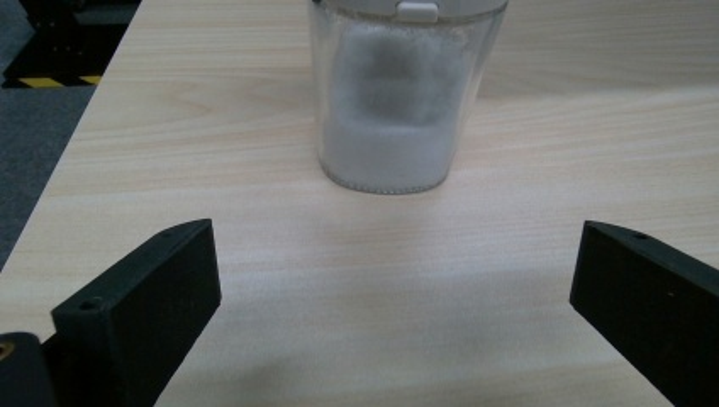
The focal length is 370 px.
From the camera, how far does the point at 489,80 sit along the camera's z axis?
0.199 m

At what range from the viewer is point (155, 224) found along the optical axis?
139 mm

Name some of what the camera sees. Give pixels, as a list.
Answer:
- clear jar (390, 102)
